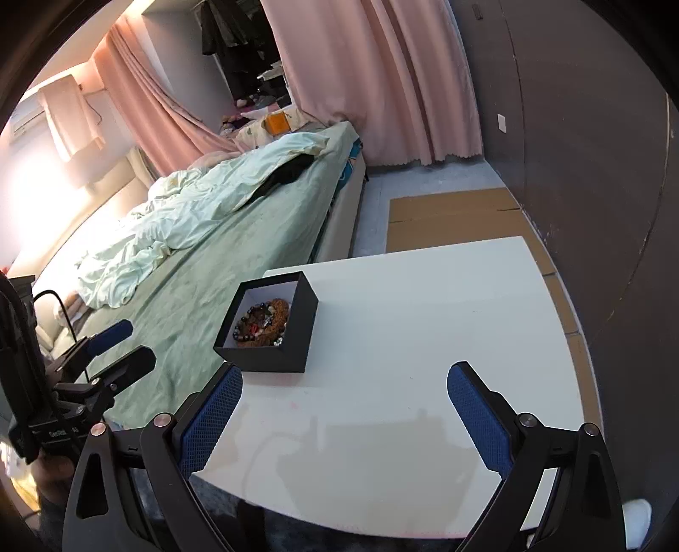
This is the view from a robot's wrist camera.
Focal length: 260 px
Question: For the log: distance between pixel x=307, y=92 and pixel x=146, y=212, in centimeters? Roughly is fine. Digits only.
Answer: 115

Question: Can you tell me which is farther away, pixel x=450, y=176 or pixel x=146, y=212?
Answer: pixel x=450, y=176

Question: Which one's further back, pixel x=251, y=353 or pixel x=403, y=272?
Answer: pixel x=403, y=272

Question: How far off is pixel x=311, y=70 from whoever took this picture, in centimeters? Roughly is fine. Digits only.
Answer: 108

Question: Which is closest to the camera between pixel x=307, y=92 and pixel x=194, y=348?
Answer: pixel x=194, y=348

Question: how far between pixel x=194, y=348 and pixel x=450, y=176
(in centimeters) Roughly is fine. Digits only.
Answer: 157

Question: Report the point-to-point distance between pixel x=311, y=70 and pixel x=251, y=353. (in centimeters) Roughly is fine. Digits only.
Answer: 156

